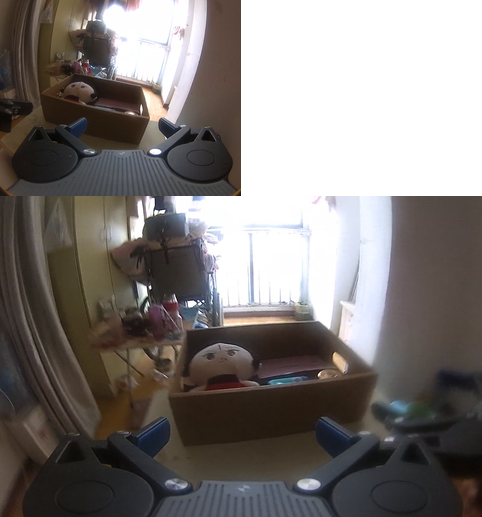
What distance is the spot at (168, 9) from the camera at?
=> 249.0 cm
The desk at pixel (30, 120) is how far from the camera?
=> 35.9 cm
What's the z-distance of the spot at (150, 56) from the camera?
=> 298.4 cm
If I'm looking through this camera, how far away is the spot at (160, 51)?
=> 292.4 cm
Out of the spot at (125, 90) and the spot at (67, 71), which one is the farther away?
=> the spot at (67, 71)
